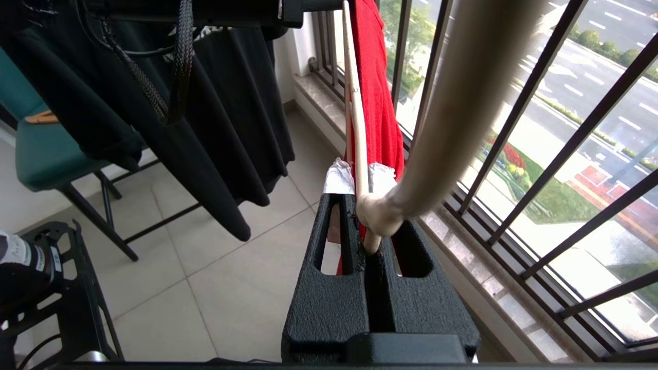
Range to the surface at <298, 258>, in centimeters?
134.5 cm
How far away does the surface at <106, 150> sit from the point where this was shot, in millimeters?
529 mm
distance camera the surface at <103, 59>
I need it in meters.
0.479 m
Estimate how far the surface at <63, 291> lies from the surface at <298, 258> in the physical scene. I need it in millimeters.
935 mm
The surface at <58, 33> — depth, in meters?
0.445 m
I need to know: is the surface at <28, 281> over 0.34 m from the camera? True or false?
True
